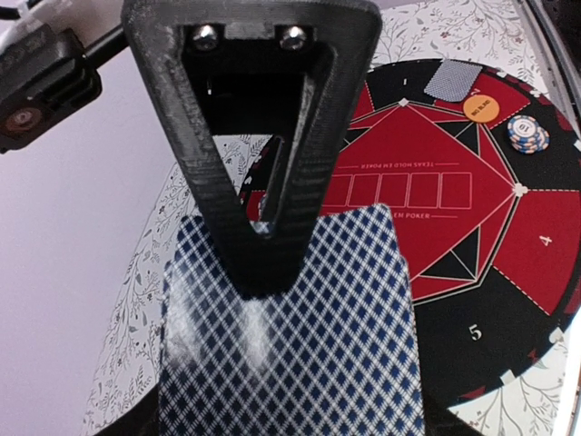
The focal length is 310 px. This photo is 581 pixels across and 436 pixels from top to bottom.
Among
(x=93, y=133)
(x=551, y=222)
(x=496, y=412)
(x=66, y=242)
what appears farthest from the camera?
(x=93, y=133)

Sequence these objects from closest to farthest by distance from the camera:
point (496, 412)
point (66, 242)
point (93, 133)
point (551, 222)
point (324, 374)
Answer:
point (324, 374) → point (496, 412) → point (551, 222) → point (66, 242) → point (93, 133)

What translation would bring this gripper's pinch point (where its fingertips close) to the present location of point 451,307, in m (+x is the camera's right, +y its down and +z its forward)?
(0.153, 0.036, 0.162)

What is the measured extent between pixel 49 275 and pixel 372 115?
609 mm

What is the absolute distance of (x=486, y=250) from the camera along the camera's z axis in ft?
0.854

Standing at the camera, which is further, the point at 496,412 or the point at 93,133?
the point at 93,133

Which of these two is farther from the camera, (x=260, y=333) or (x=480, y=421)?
(x=480, y=421)

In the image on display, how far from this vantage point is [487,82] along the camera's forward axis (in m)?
0.338

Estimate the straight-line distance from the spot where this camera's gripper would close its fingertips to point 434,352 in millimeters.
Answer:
216

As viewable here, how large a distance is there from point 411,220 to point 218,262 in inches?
11.20

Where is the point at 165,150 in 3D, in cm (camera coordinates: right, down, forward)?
(-27.4, -14.2, 64.6)

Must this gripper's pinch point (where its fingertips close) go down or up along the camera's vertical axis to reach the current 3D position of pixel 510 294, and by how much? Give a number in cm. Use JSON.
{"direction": "down", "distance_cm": 2.3}

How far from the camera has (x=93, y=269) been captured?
514mm

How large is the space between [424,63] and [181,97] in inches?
18.40

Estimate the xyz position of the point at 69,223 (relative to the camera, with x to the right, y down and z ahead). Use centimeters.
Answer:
(-40.4, 1.8, 47.4)

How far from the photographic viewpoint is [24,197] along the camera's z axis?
0.400 m

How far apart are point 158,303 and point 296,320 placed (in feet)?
1.576

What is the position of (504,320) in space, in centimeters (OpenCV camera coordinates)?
(19.5, 9.6, 22.2)

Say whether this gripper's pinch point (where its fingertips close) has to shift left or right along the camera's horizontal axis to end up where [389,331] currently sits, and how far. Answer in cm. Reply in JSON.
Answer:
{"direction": "right", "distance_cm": 2.2}

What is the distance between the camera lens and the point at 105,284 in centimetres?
53.5

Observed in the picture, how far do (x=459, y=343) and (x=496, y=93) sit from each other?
1.026 feet

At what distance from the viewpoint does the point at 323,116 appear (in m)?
0.074

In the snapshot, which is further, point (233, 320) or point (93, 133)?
point (93, 133)

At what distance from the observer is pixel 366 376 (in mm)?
59

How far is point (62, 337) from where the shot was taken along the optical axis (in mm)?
449

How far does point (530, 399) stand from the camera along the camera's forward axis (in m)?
0.177

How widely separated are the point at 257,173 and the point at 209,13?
1.402 ft
